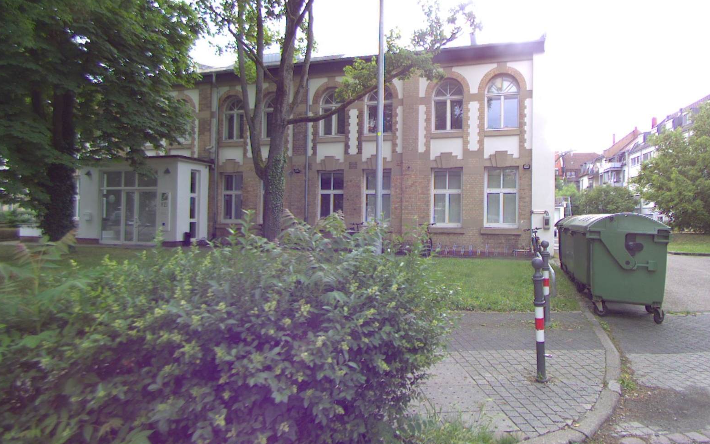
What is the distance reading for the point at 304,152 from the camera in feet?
63.9

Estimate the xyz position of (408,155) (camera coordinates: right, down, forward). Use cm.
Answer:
(216, -259, 1791)

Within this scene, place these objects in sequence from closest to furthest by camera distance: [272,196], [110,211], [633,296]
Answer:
[633,296] < [272,196] < [110,211]

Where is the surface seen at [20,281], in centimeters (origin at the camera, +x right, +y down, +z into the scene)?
(-539, 91, 758)

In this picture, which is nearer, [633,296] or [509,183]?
[633,296]

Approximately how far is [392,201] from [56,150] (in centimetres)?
1122

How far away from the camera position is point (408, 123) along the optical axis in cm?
1787

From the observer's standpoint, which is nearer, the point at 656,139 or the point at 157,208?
the point at 157,208

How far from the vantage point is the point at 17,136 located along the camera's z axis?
13936 mm

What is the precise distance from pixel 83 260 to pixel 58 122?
6.26m

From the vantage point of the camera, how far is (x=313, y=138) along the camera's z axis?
1944 cm

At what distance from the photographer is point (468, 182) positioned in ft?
56.4

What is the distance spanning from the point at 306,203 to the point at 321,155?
2.13 m

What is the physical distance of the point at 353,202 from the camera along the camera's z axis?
18.9 m

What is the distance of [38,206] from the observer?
12.6 m

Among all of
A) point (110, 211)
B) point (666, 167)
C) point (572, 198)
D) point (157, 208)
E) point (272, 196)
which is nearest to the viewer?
point (272, 196)

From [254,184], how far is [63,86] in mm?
9104

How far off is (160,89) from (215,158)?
21.5 ft

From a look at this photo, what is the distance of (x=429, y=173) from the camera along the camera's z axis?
59.0 ft

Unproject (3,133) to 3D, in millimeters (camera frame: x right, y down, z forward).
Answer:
(-8804, -2148, 11713)

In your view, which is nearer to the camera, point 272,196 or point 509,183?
point 272,196

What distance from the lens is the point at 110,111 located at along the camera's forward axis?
1337cm

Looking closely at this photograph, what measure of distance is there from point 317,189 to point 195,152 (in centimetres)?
641
